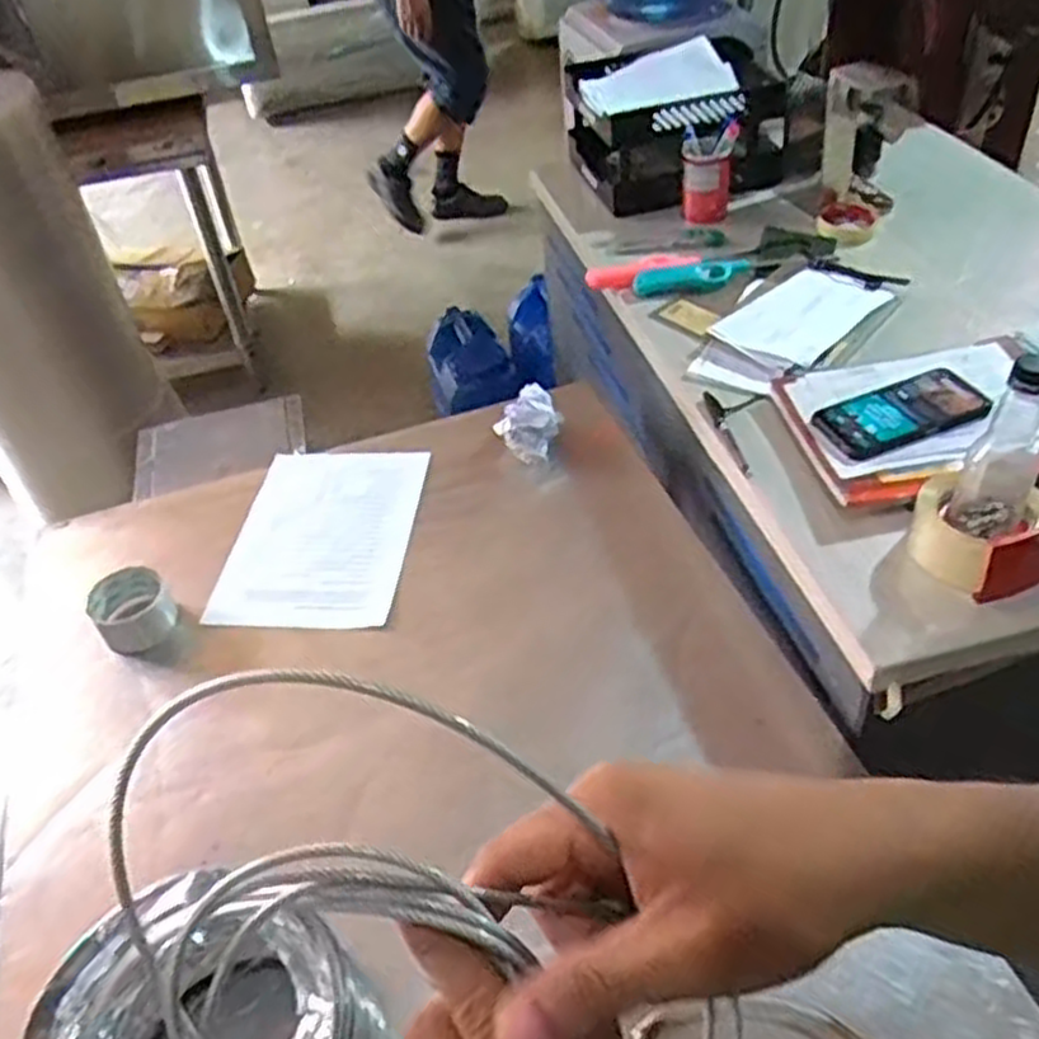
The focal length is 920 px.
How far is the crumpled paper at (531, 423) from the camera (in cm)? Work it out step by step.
Opposite edges: (551, 395), (505, 445)
True size across the view ≈ 8.8 cm
Apparent size = sqrt((551 - 505)^2 + (445 - 395)^2) = 68 px
Depth = focal length * true size / apparent size = 920 * 8.8 / 68 = 119.1 cm
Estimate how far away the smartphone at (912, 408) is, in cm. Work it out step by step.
Opposite edges: (830, 442), (979, 390)
True size across the view ≈ 16.4 cm
Apparent size = sqrt((979 - 830)^2 + (442 - 390)^2) = 158 px
Depth = focal length * true size / apparent size = 920 * 16.4 / 158 = 95.5 cm
